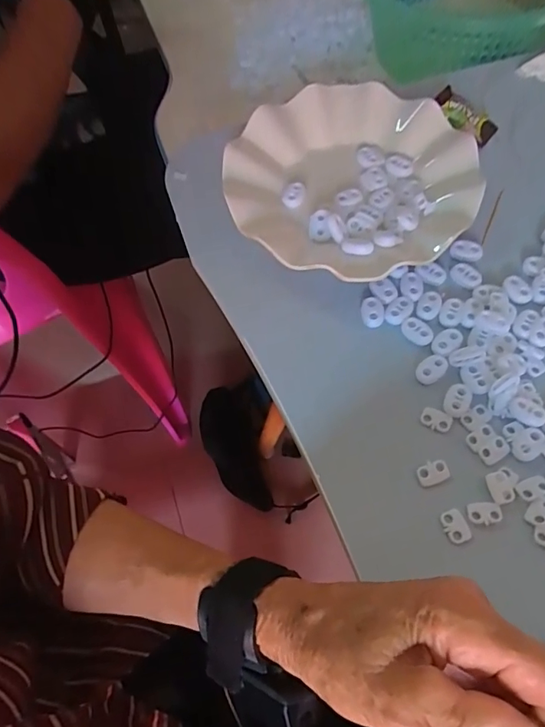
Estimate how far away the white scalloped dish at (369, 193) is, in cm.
34.7
